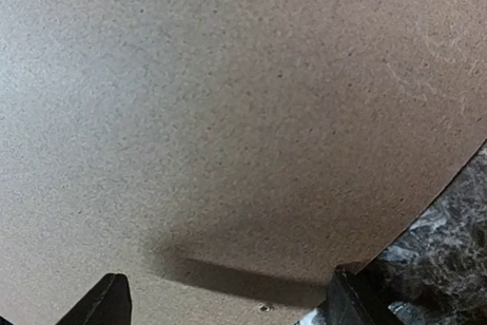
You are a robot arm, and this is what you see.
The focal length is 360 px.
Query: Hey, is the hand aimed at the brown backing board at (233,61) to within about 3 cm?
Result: no
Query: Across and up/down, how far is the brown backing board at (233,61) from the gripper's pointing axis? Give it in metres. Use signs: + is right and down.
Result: 0.001, -0.060
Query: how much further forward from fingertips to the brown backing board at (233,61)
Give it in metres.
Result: 0.021
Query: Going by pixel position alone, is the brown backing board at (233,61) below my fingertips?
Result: no
